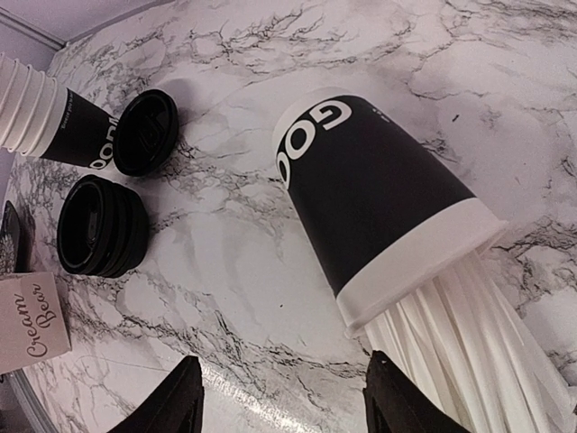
Input: Can you tell how much farther the camera is from the surface at (26, 290) than from the surface at (294, 419)? (Unit: m) Return JSON.
Output: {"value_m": 0.096}
Input: Can you tell how much farther the camera is from the surface at (61, 333) than from the surface at (480, 118)? (Unit: m) Return JSON.
Output: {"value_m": 0.152}
Input: Can you tell how much farther the camera is from the surface at (45, 34) than from the surface at (55, 85)? (Unit: m) Return JSON.
Output: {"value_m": 0.356}
Input: quick q: the surface at (231, 339) under 0.4 m from the cam? Return JSON.
Output: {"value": true}
Input: What is the true 3D distance from the surface at (26, 290) to the surface at (45, 34)? (Unit: m) Return JSON.
Output: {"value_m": 0.746}
Input: If you stretched a string from the surface at (61, 333) straight to the surface at (55, 85), how long would it be? (Unit: m) Return JSON.
Output: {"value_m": 0.302}
Input: Estimate the true distance between the surface at (231, 339) and the surface at (294, 419). (Unit: m) Return JSON.
Output: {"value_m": 0.076}
